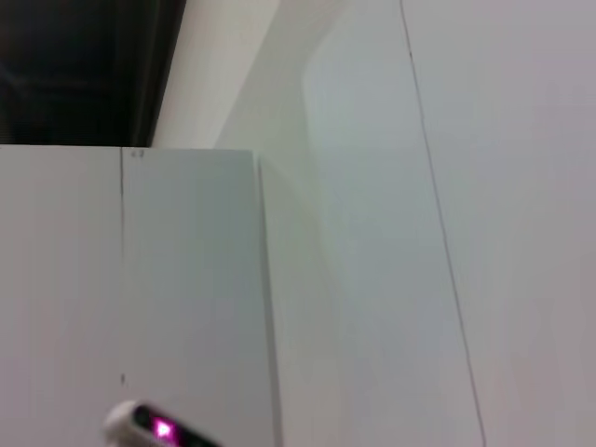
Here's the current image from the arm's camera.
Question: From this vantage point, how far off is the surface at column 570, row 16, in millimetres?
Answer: 569 millimetres

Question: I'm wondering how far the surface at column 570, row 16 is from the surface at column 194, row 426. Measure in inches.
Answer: 46.5 inches

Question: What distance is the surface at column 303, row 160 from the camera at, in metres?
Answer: 1.231 metres

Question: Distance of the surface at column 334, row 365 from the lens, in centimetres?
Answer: 105.8 centimetres

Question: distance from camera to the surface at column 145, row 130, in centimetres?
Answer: 358.5 centimetres

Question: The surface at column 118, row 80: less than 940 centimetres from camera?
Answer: yes

